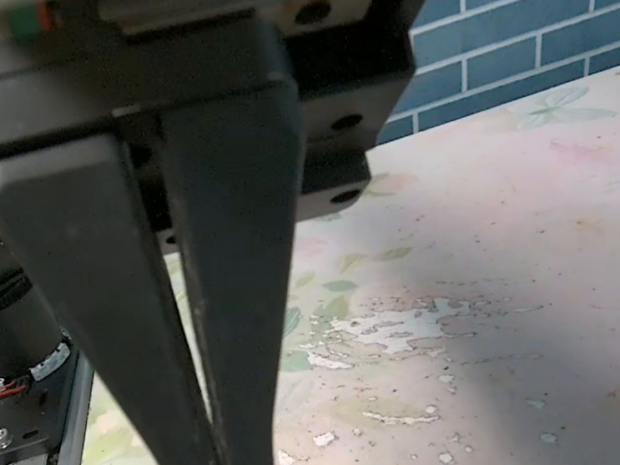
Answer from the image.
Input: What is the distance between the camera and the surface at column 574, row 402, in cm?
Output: 29.3 centimeters
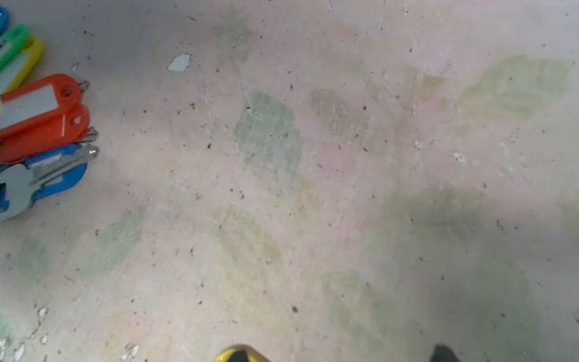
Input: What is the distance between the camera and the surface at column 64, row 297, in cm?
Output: 21.4 centimeters
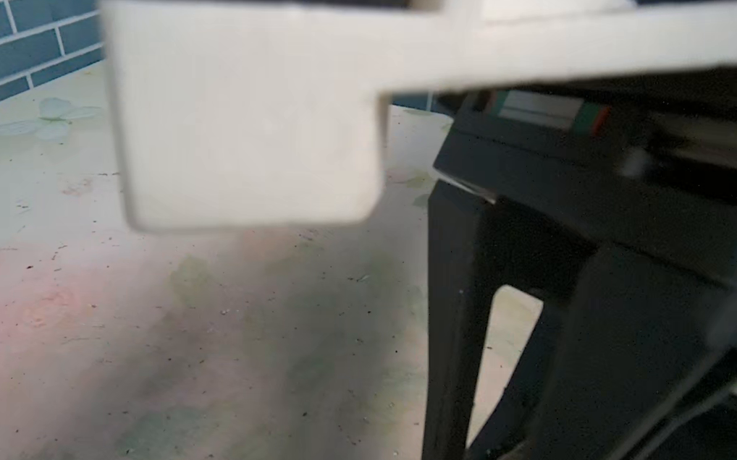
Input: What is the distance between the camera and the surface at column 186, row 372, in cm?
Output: 27.4 centimeters
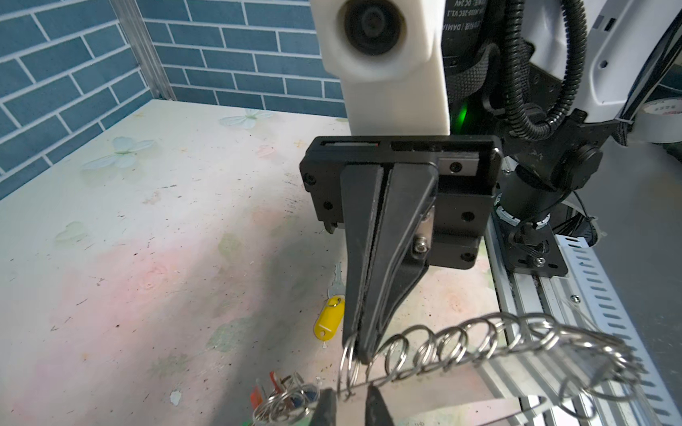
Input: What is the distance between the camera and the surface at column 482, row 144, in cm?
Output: 13.2 centimeters
